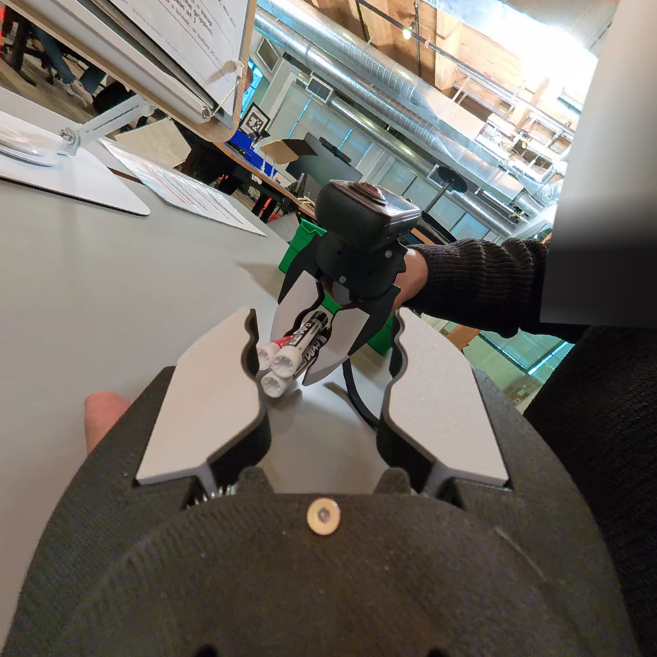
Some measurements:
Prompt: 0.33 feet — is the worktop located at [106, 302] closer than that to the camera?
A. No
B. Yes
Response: A

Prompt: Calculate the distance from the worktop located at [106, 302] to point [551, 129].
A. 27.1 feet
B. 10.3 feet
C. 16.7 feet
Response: C

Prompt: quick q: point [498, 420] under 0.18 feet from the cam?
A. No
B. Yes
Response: A

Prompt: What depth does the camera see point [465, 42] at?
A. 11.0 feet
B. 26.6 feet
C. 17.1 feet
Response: A

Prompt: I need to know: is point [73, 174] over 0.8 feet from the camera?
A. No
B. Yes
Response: B

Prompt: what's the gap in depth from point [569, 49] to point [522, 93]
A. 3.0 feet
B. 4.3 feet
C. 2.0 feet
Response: B

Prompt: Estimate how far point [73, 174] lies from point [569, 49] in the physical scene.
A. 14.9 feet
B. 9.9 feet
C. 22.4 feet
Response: B

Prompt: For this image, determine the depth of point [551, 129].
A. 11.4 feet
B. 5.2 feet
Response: A

